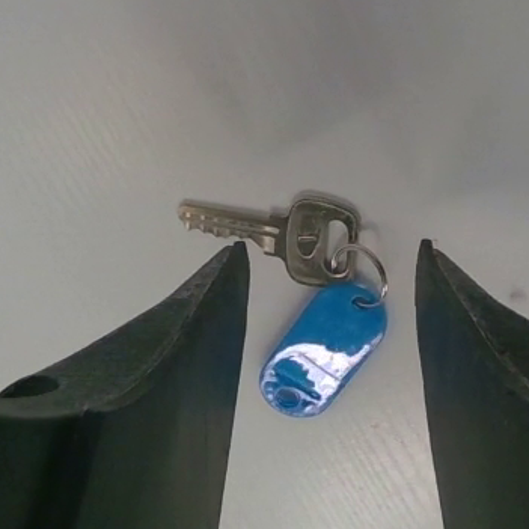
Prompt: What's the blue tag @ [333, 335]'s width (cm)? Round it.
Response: About 2 cm.

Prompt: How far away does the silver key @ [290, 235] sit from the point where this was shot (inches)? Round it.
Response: About 7 in.

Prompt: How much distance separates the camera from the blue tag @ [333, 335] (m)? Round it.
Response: About 0.18 m.

